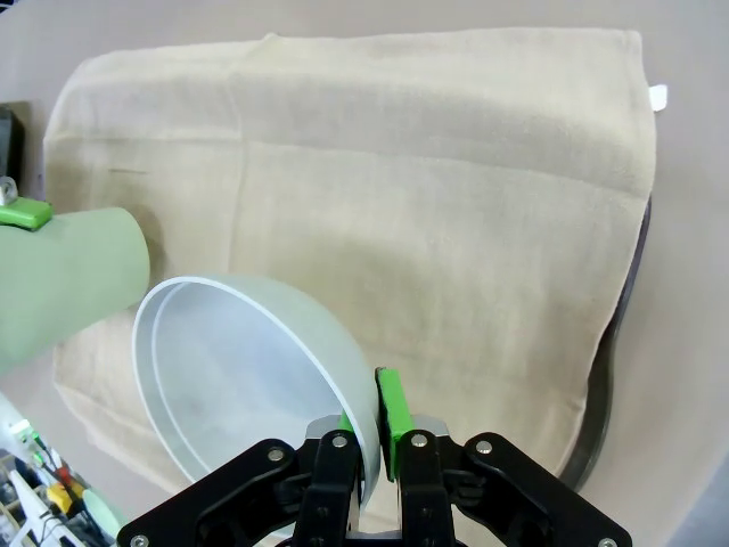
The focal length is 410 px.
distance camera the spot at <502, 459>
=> 3.8 inches.
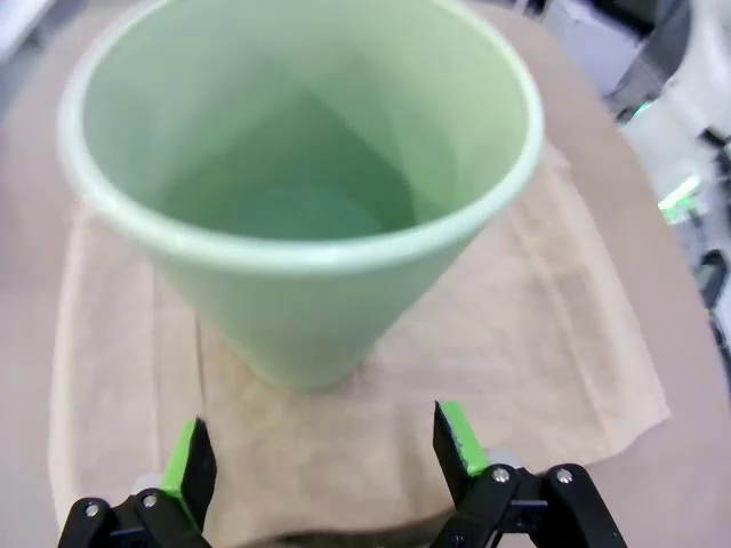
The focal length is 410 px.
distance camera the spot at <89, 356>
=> 7.0 inches.
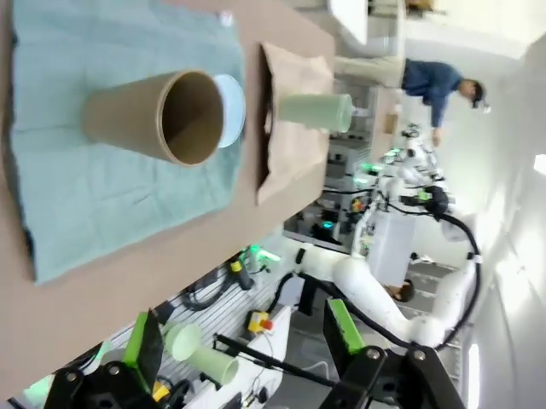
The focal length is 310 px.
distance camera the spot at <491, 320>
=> 111.9 inches.
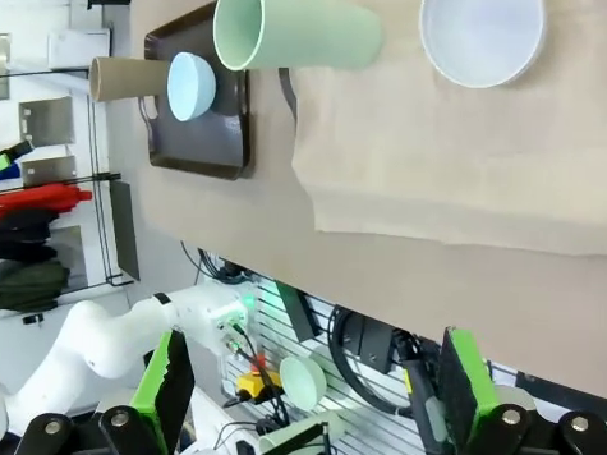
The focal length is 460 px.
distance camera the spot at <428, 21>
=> 14.5 inches.
